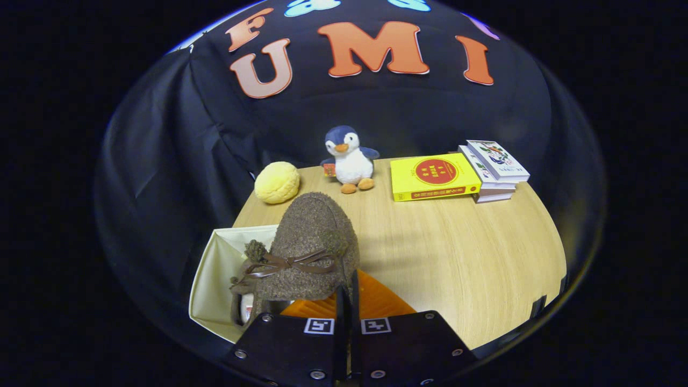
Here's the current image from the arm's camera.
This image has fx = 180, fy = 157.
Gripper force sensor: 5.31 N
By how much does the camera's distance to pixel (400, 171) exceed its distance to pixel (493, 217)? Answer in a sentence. The extra depth of pixel (400, 171) over pixel (493, 217) is 6.3 inches.
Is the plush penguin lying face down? No, the plush penguin is sitting upright and facing the camera.
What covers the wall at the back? Dark, black fabric.
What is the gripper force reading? 5.31 N
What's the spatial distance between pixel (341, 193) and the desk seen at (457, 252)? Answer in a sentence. In the real scene, pixel (341, 193) and the desk seen at (457, 252) are separated by 15.6 inches, point to point.
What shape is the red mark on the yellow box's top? Round, like an oval.
